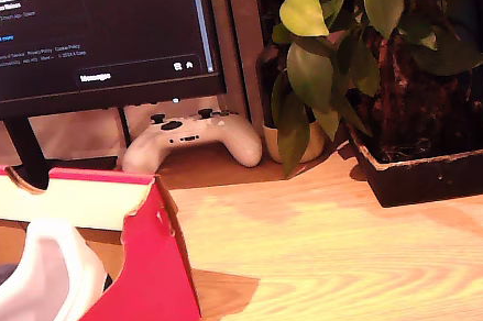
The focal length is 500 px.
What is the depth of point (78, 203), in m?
0.316
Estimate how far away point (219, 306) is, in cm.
36.6
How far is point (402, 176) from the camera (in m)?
0.428
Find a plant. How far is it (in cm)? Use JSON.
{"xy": [382, 14], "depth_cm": 35.1}
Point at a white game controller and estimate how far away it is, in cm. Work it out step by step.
Pixel: (212, 125)
Opposite edges: (132, 143), (258, 136)
Apparent size = sqrt((258 - 132)^2 + (143 - 136)^2) = 126 px
Physical size ≈ 14.4 cm
Depth = focal length * physical size / apparent size = 500 * 14.4 / 126 = 57.1 cm
